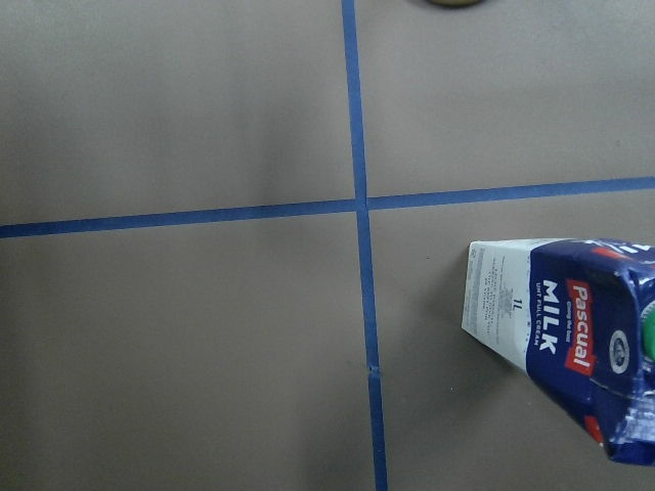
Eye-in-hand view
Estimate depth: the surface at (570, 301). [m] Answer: about 0.237 meters
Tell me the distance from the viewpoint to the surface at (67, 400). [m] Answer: about 0.376 meters
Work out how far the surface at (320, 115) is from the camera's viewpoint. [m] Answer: about 0.365 meters
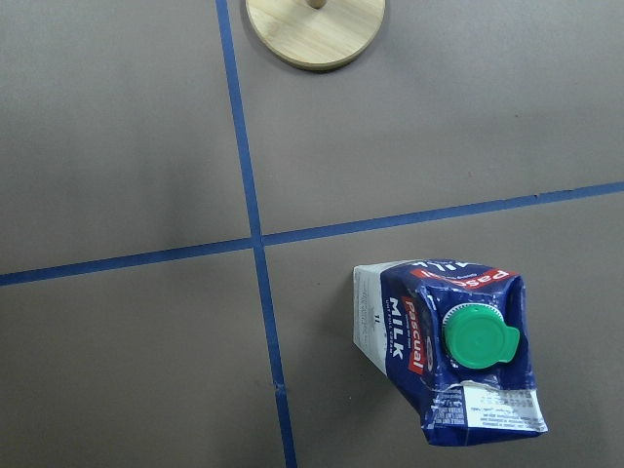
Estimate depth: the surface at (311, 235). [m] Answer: about 0.409 meters
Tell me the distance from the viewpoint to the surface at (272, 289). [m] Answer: about 0.406 meters
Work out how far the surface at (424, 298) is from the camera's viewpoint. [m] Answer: about 0.226 meters
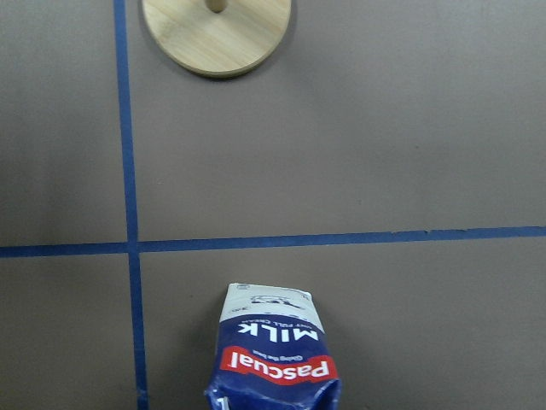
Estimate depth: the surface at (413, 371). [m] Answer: about 0.364 meters
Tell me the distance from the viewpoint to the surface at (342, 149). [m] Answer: about 0.352 meters
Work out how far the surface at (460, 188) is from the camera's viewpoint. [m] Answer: about 0.358 meters
